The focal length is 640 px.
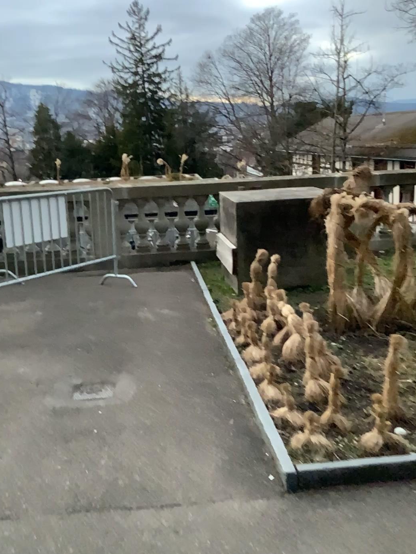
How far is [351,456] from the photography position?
2950 millimetres

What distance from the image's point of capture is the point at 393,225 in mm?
4691

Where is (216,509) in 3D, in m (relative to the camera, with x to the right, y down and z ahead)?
(0.04, 0.99, 2.70)

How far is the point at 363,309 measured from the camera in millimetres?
4846

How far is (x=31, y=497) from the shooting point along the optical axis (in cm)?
282

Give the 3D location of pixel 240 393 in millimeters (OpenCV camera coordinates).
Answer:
(205, 725, 3971)

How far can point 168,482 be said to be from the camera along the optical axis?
2.94 meters

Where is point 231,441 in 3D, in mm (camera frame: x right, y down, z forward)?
(126, 864, 3352)

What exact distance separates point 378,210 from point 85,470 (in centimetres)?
299

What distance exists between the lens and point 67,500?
279 centimetres

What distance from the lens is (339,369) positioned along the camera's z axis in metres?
3.91

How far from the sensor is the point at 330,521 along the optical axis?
8.45ft

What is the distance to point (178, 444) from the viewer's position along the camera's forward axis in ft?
10.9
